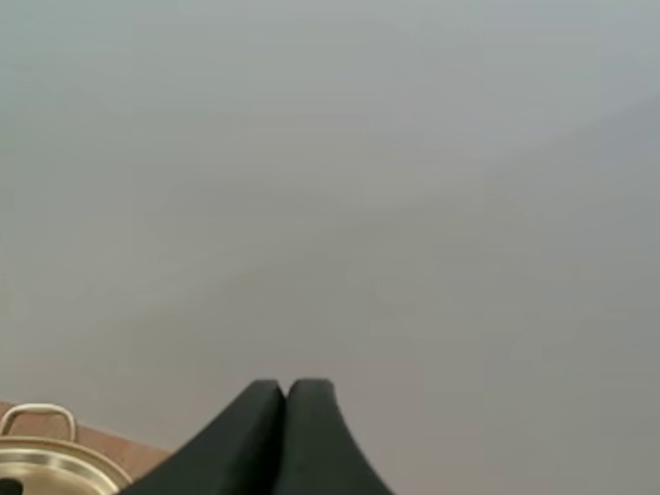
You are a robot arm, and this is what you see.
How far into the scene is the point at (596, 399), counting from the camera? 0.538 m.
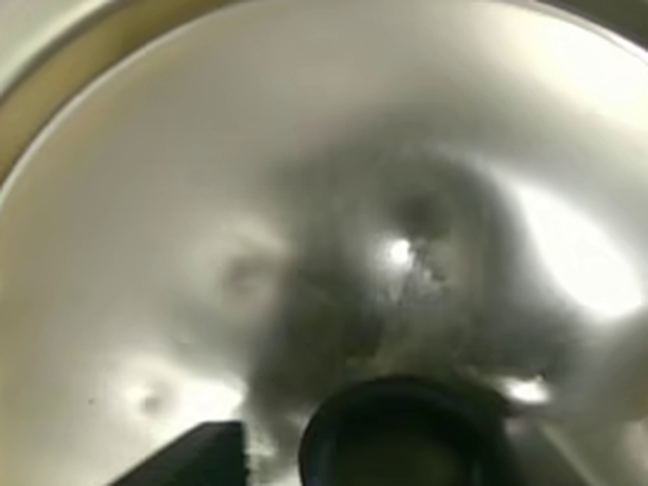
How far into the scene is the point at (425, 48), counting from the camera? 0.124 m.
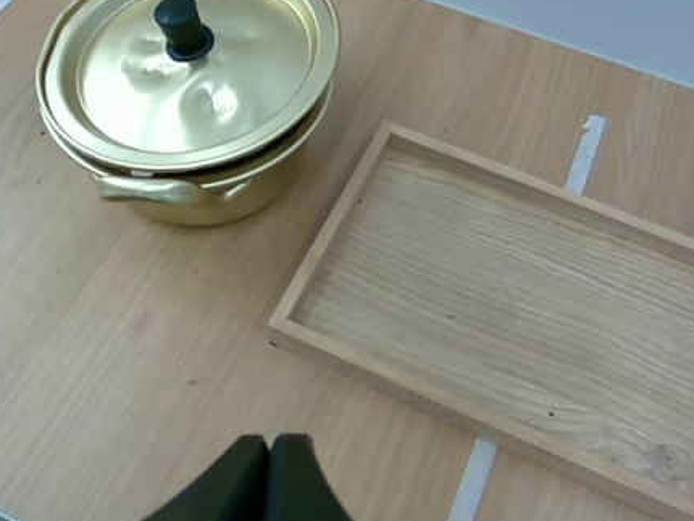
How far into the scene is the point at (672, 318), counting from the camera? 0.361 m.
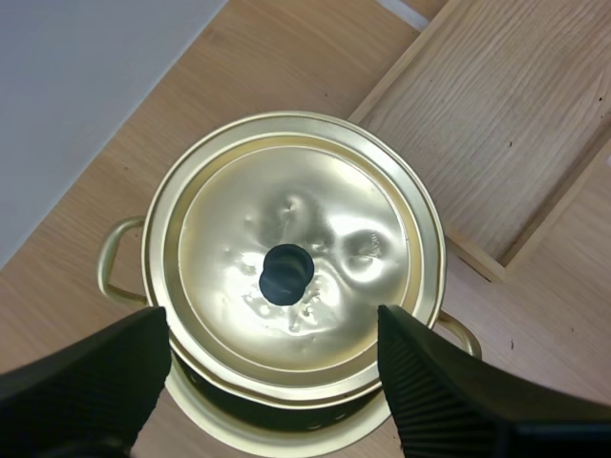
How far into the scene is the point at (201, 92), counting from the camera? 0.302 m.
